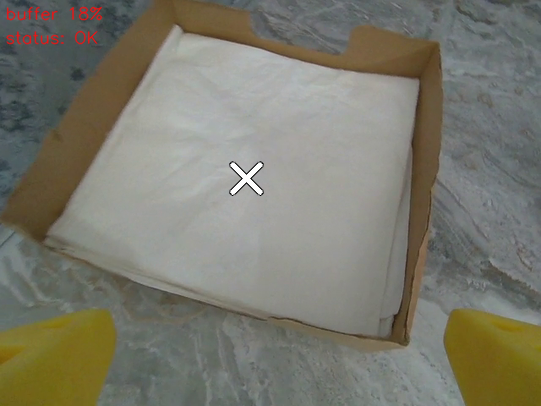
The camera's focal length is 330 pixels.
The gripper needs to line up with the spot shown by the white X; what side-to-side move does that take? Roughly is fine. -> Probably 2 cm left.
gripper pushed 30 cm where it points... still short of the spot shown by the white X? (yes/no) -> no
